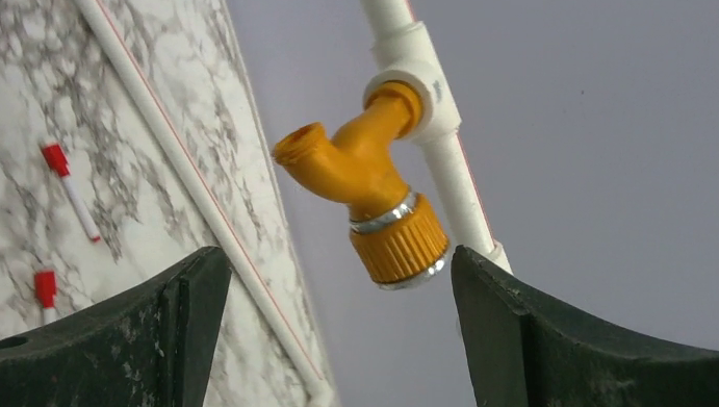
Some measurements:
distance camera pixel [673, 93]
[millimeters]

535 millimeters

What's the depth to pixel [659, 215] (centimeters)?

56.5 centimeters

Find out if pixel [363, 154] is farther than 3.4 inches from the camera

yep

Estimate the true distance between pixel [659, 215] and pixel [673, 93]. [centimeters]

15.0 centimeters

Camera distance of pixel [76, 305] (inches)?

17.0 inches

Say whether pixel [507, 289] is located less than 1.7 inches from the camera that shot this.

nope

